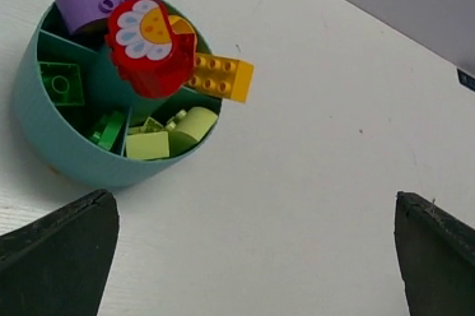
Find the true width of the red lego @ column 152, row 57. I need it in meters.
I'd estimate 0.045 m.
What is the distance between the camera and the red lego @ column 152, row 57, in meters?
0.308 m, roughly.
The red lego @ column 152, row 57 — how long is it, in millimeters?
I'd guess 66 mm.
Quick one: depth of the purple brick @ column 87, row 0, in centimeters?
I'd estimate 34.0 cm.
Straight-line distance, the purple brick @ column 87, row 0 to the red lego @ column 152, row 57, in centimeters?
Roughly 7.7 cm.
